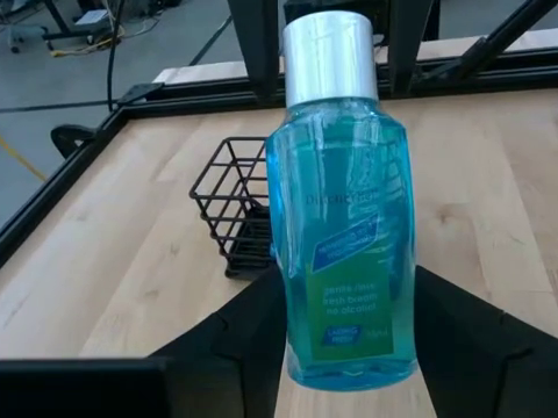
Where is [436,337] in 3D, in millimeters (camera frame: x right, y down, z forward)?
(35, 29, 81)

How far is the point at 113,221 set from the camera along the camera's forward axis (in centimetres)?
44.3

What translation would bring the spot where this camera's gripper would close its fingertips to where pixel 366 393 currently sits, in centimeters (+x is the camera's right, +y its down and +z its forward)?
(4.1, 10.4, 14.0)

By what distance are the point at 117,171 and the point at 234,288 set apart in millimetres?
279

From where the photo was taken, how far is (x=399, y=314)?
0.088 meters

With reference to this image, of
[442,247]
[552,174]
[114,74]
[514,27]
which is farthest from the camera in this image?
[114,74]

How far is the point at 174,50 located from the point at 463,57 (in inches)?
134.06

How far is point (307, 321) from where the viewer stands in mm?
90

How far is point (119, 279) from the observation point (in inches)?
14.83

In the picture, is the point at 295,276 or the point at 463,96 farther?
the point at 463,96

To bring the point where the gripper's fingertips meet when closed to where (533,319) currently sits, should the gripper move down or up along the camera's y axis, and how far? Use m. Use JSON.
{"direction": "down", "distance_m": 0.059}

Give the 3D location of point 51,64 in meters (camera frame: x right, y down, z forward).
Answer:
(-2.238, -1.433, 3.902)

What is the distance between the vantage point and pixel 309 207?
0.285 feet

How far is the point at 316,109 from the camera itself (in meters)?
0.088

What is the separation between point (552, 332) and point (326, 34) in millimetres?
269

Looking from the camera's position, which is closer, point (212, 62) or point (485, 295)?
point (485, 295)

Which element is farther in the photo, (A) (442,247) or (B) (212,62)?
(B) (212,62)

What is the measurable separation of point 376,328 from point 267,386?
1.09 inches

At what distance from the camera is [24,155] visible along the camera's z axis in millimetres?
2623

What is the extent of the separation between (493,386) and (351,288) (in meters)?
0.034

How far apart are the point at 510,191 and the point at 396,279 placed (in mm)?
320

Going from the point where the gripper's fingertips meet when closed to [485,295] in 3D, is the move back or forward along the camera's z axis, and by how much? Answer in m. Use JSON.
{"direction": "forward", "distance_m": 0.166}

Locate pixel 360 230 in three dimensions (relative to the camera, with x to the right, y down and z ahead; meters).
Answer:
(0.019, 0.005, 0.085)

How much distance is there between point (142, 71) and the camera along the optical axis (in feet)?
10.620

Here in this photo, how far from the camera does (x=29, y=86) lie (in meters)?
3.555

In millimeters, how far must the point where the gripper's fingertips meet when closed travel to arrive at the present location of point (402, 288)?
23

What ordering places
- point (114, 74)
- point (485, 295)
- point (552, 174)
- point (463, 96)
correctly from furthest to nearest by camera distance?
1. point (114, 74)
2. point (463, 96)
3. point (552, 174)
4. point (485, 295)
